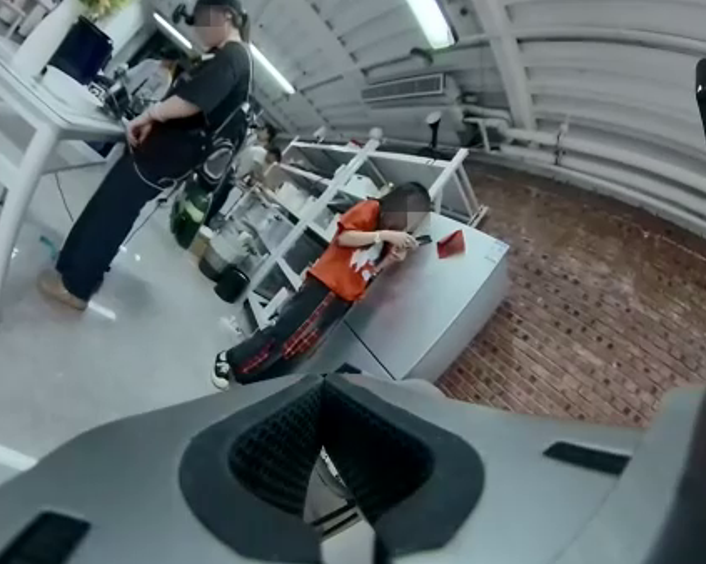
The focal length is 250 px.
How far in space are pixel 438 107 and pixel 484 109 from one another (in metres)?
0.45

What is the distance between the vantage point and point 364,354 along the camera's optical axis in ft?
4.53

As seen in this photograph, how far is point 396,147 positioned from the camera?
2.90 metres

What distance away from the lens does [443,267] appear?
4.414 ft

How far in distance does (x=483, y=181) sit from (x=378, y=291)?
1605 mm

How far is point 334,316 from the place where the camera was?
1.31 metres

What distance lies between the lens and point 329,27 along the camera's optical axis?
2084 mm

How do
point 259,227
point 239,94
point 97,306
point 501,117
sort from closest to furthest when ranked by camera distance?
1. point 239,94
2. point 97,306
3. point 501,117
4. point 259,227

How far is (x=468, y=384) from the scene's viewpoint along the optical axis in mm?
1582

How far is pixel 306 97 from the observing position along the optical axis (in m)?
4.00

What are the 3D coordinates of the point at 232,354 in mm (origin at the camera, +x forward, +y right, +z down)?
(1333, -672, 430)

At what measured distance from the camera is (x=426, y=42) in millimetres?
1702

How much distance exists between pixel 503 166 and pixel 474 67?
93.3cm

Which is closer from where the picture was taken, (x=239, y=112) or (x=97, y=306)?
(x=239, y=112)

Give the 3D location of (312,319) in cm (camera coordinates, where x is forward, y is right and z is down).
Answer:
(122.1, -19.2, 18.5)

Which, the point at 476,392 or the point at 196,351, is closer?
the point at 196,351

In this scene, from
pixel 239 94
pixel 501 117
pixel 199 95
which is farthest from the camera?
pixel 501 117

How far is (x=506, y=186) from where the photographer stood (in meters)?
2.01

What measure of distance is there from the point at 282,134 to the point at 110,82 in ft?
18.65

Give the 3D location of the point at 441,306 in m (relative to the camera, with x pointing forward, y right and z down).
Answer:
(1.268, 0.445, 0.125)

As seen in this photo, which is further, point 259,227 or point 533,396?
point 259,227

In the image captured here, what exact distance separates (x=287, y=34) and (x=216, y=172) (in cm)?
350.3

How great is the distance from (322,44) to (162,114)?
3.02 meters
